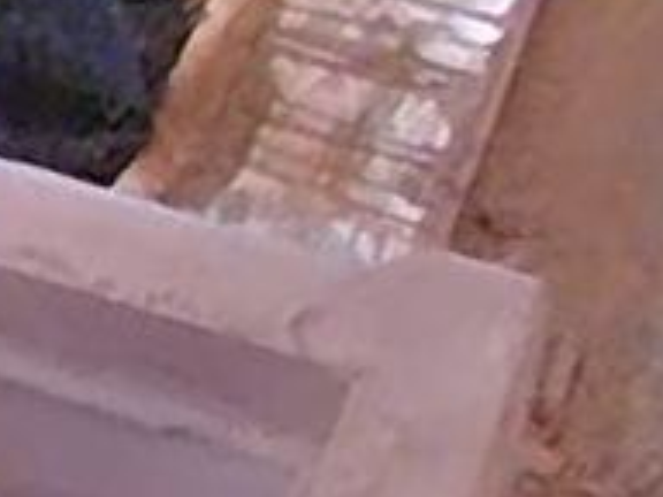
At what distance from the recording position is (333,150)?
835 millimetres

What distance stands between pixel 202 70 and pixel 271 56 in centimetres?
3.1

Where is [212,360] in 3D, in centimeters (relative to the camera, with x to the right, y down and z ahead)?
(-3.0, 2.8, 50.7)

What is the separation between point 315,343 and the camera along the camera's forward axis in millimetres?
494

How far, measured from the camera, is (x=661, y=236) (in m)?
0.893

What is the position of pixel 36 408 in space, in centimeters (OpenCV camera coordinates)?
(-8.0, 4.4, 54.9)

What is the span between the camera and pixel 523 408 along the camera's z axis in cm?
82.5

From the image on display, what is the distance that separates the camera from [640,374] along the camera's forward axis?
845mm

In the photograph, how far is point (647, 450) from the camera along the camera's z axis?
0.816m

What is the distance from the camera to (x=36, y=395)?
1.778ft

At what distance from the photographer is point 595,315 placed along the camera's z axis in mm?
870

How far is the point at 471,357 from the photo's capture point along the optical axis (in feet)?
1.619

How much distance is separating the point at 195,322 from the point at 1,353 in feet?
0.209

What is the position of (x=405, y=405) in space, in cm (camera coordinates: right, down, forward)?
(1.8, 3.8, 49.3)
